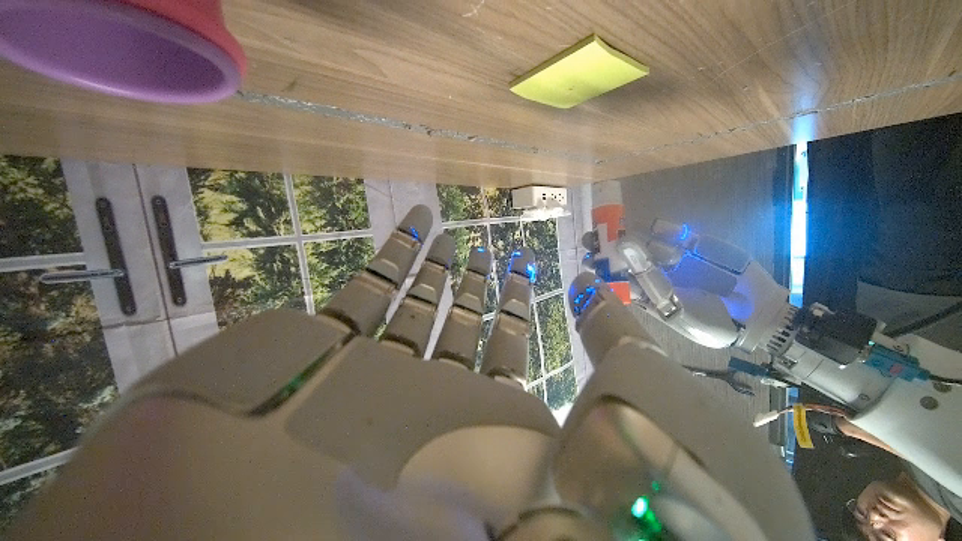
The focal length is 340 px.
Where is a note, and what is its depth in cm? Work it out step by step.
Location: (579, 74)
Edge pixels: (521, 97), (623, 53)
Apparent span = √((623 - 521)² + (97 - 53)²) = 111 px
True span ≈ 8.2 cm
Distance from the camera = focal length · true span / apparent span = 340 · 8.2 / 111 = 25.1 cm
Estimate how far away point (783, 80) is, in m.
0.306
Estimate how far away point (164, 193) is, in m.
0.416
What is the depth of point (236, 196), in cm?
46.5
